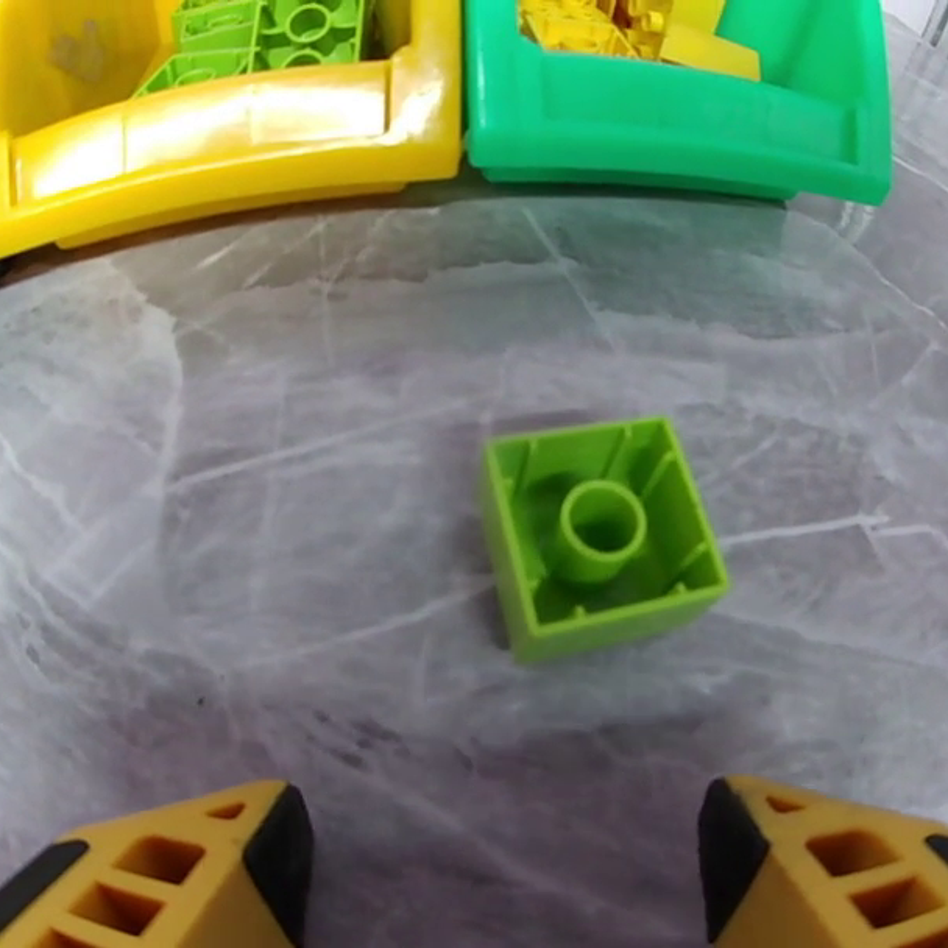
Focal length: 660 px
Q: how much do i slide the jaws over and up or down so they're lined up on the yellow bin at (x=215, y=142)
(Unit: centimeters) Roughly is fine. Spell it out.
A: left: six centimetres; up: ten centimetres
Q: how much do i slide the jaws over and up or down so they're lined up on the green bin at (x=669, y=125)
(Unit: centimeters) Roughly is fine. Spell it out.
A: right: three centimetres; up: ten centimetres
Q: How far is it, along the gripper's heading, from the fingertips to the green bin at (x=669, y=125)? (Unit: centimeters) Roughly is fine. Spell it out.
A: nine centimetres
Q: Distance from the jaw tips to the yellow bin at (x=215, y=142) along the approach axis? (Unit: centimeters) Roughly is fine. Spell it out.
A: seven centimetres
